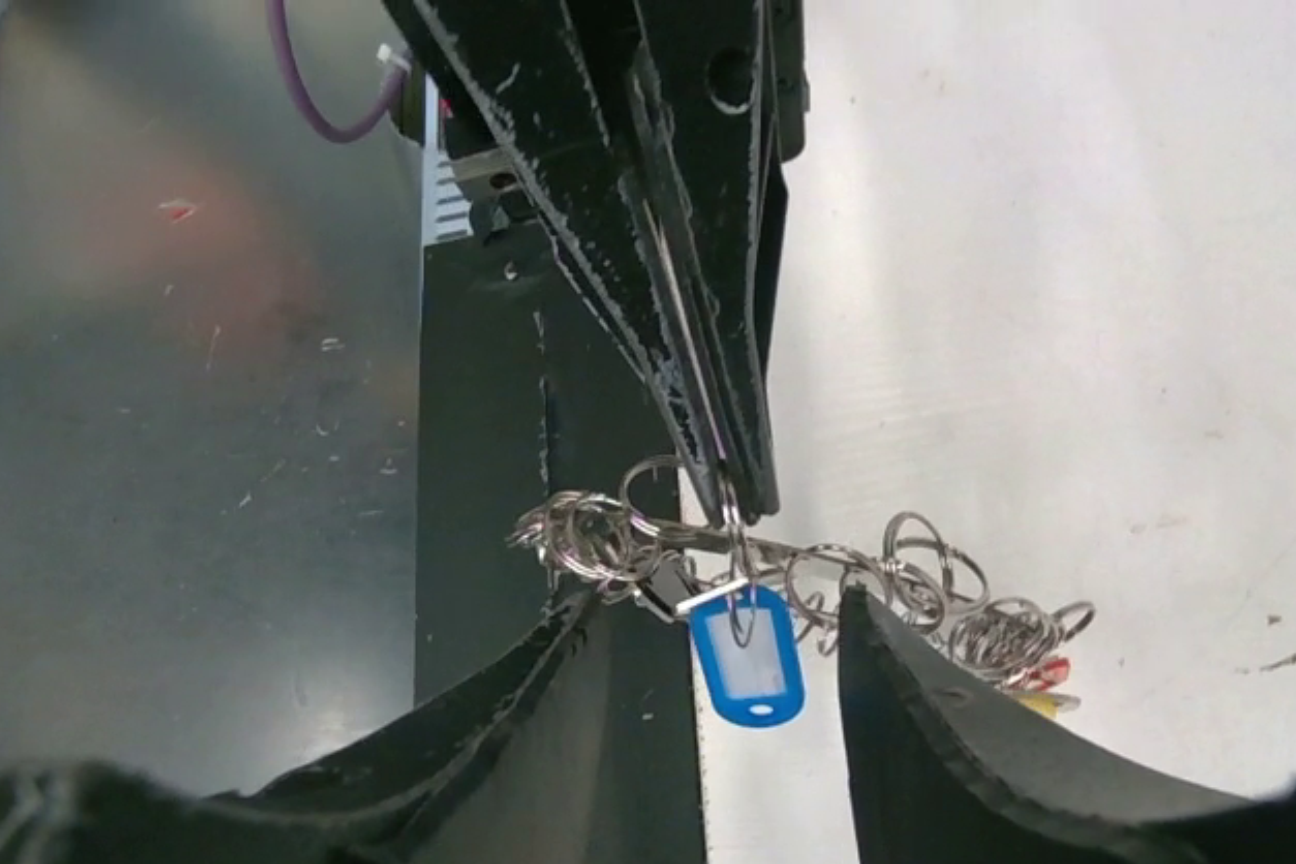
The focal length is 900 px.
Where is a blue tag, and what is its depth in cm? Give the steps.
Location: (749, 672)
Opposite edges: (732, 594), (770, 726)
Size in the image = √((770 − 732)² + (726 − 594)²) = 137 px
Actual size ≈ 3.0 cm
Distance from the camera = focal length × actual size / size in the image = 900 × 3.0 / 137 = 19.7 cm
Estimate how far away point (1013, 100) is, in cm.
42.6
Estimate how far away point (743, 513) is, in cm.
17.8
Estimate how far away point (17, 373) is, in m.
0.492
